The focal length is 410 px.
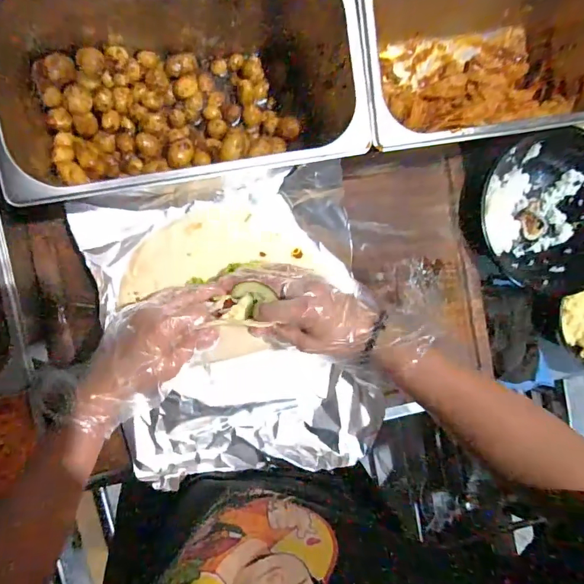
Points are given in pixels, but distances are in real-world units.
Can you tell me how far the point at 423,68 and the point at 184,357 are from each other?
47.1 cm

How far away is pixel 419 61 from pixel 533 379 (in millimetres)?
444

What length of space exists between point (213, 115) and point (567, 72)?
0.436 metres

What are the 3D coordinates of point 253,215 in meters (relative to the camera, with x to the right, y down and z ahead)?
(-0.047, -0.086, 0.459)

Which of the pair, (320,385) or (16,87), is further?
(320,385)

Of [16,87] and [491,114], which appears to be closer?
[16,87]

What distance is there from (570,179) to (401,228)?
237 mm

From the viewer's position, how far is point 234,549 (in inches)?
10.73

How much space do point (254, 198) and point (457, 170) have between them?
0.252 meters

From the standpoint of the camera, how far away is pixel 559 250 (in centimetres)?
57.2

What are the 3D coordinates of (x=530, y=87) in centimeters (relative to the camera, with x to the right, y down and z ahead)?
(29.8, -26.0, 56.9)

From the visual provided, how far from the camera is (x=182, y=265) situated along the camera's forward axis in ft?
1.459

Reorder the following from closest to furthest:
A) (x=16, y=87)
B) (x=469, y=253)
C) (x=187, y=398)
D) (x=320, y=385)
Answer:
1. (x=16, y=87)
2. (x=187, y=398)
3. (x=320, y=385)
4. (x=469, y=253)

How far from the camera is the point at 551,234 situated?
58.2 cm

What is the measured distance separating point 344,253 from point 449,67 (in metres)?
0.287

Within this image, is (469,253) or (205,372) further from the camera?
(469,253)

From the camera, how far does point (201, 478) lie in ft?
1.312

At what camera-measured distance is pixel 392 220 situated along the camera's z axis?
0.511 m

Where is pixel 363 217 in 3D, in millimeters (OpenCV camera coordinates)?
(82, -89, 505)

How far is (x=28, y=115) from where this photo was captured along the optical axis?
357 mm

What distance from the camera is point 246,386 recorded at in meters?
0.463

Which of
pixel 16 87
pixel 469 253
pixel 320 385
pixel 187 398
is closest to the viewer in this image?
pixel 16 87

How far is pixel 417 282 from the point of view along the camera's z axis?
20.31 inches
